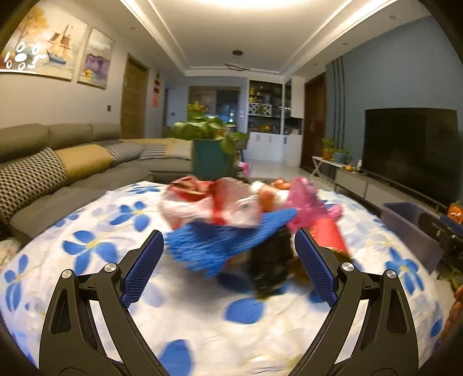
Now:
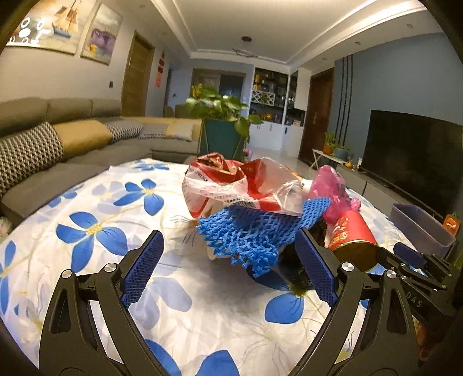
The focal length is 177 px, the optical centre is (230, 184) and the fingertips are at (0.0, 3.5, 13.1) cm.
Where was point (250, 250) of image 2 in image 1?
[204, 257]
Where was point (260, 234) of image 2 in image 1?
[215, 244]
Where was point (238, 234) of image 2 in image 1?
[197, 244]
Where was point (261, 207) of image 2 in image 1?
[215, 222]
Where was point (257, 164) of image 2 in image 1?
[217, 184]
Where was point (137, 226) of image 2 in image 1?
[127, 241]
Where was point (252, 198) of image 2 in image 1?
[210, 214]
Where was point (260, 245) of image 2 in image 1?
[213, 253]
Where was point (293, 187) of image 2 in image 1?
[248, 202]
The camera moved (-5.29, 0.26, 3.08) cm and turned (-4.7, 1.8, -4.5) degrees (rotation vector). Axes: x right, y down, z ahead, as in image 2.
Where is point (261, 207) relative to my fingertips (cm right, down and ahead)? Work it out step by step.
Match in image 1: (215, 222)
Lens distortion: small
Corrected for the turn = (215, 222) rotated by (4.7, -1.8, 4.5) degrees = (207, 206)
Disparity in x = 207 - 261 = -54 px
Pixels from centre = 207 - 230 = -23 px
Depth = (focal length * move right - pixels from centre * move ahead) / disparity = (177 * (-5.29) - (-23) * 3.08) / (-54) = (-936.33 - (-70.84)) / (-54) = -865.49 / (-54) = 16.0 cm
Right of the camera = (x - centre x) * depth / focal length = (261 - 230) * 16.0 / 177 = 2.8 cm
Down from the camera = (y - centre y) * depth / focal length = (207 - 184) * 16.0 / 177 = 2.1 cm
From the fingertips = (right, down, depth) - fingertips = (2.8, 2.1, 16.0) - (0.0, 3.5, 13.1) = (2.8, -1.4, 2.9) cm
Is that point where the fingertips would close? no
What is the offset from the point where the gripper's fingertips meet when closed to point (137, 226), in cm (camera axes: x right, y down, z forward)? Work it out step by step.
Match in image 1: (127, 241)
Lens distortion: too large to triangulate
Depth by eye: about 19.9 cm
Right of the camera: about -11.8 cm
Down from the camera: about 5.3 cm
From the fingertips = (right, down, depth) - fingertips = (-11.8, 5.3, 19.9) - (0.0, 3.5, 13.1) = (-11.8, 1.8, 6.8) cm
Is that point where the fingertips would close? no
